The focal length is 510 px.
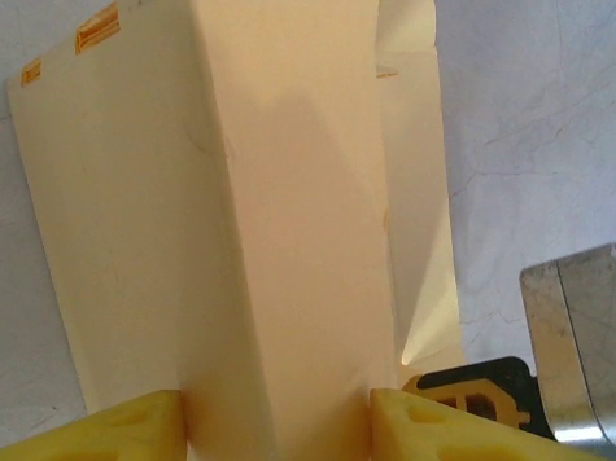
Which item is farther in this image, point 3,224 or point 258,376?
point 3,224

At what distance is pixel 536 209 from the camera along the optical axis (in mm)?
327

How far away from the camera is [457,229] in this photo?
273 millimetres

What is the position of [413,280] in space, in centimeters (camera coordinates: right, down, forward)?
(4.9, 2.4, 24.5)

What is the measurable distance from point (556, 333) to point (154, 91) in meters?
0.099

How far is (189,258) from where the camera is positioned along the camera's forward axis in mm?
77

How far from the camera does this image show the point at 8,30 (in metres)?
0.131

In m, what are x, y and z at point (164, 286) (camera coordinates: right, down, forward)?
(-0.025, 0.010, 0.087)

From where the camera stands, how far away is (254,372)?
0.238 feet

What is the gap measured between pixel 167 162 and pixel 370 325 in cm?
4.3

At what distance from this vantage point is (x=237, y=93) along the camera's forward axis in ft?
0.217

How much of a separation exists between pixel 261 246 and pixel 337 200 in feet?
0.052

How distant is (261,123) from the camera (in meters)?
0.069

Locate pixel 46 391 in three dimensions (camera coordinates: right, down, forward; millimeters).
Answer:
(-78, 48, 146)

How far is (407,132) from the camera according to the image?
0.237 metres

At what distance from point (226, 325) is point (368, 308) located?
0.025 meters

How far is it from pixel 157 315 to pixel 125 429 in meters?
0.023

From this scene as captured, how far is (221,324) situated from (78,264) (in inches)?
2.50

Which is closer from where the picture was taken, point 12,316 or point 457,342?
point 12,316

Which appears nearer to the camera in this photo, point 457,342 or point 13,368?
point 13,368

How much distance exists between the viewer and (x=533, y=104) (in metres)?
0.313

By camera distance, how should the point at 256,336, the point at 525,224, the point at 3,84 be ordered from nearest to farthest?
the point at 256,336 < the point at 3,84 < the point at 525,224

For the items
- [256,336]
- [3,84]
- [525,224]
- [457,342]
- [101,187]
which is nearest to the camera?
[256,336]
